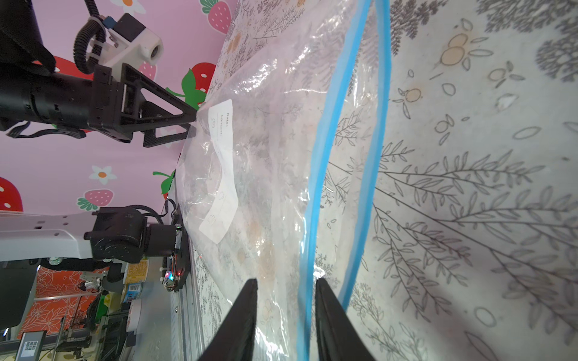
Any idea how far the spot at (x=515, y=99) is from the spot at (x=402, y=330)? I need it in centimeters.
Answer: Around 11.5 cm.
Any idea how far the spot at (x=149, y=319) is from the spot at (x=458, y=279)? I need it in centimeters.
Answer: Around 72.9 cm.
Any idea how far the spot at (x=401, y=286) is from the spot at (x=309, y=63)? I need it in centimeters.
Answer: Around 20.0 cm.
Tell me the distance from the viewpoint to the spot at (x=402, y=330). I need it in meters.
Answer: The spot at (x=402, y=330) sits about 0.105 m away.
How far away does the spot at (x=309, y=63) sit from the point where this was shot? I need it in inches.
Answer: The depth is 8.4 in.
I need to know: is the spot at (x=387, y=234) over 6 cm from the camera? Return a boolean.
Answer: true
